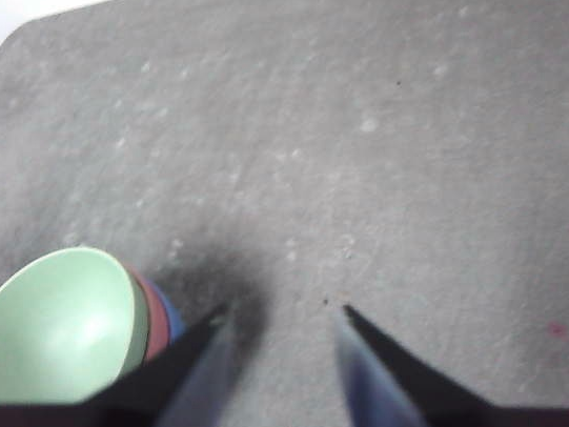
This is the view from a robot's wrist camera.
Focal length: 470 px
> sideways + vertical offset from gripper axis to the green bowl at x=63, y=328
left by 16.8 centimetres, down by 13.6 centimetres
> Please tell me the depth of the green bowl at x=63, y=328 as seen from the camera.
around 36.5 centimetres
